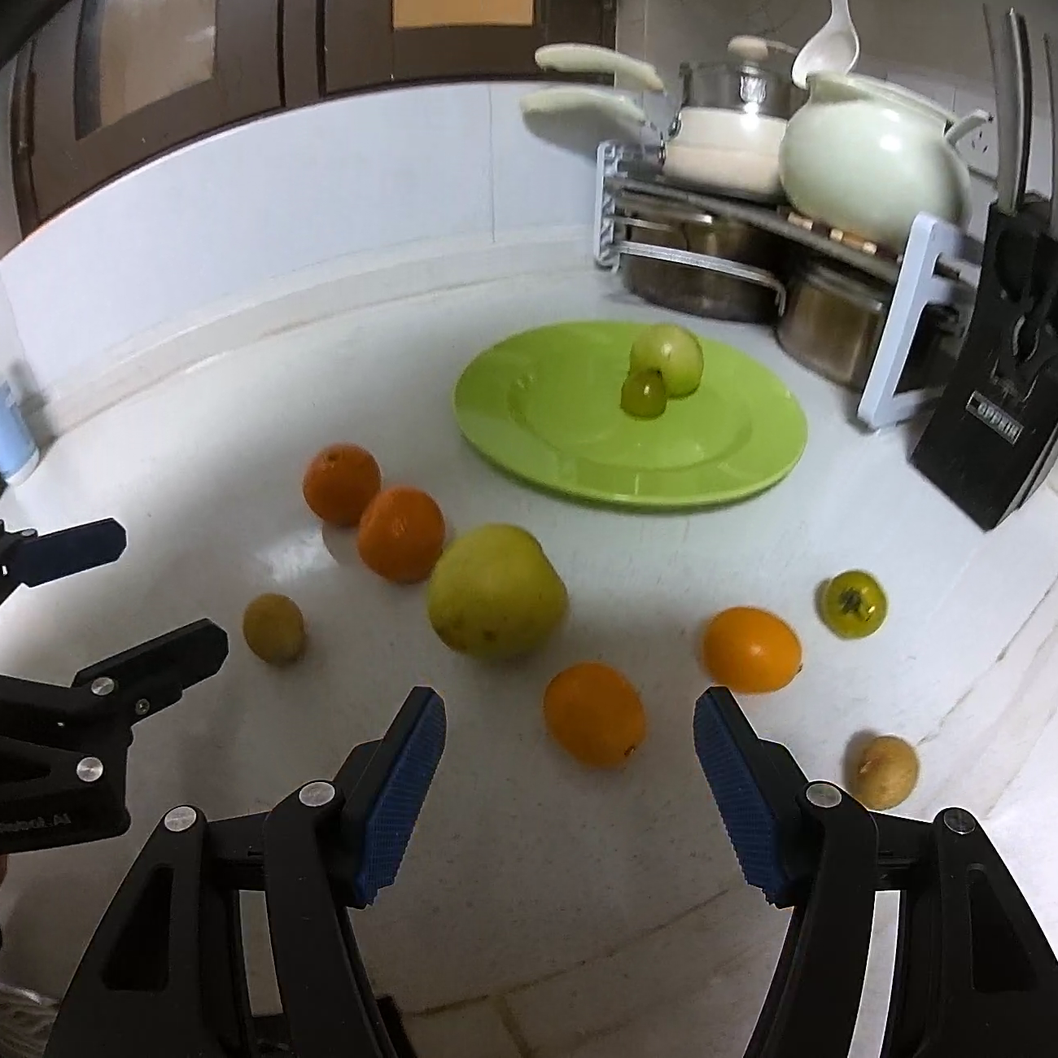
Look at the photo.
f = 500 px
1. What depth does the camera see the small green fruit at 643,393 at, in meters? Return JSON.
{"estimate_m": 0.288}
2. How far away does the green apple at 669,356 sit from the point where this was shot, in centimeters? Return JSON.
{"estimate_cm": 29.5}
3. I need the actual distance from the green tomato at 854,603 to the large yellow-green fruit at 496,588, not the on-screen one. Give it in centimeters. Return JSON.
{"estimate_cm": 14.4}
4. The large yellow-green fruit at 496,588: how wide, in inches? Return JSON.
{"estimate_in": 1.8}
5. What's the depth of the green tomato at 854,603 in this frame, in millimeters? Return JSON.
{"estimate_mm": 184}
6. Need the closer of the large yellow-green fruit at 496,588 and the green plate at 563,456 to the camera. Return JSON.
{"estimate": "large yellow-green fruit"}
